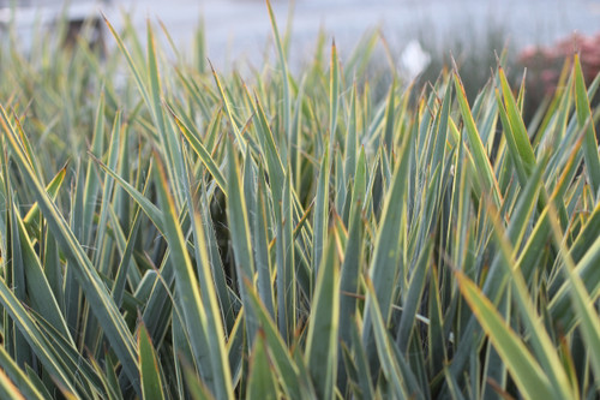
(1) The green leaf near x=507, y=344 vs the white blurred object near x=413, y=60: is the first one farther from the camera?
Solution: No
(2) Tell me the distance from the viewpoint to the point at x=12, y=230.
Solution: 158 cm
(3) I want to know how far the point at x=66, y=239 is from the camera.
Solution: 151 cm
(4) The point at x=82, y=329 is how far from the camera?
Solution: 168 cm
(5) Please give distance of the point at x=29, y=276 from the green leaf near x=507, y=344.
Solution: 73 cm
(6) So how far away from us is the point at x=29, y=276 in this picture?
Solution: 157 cm
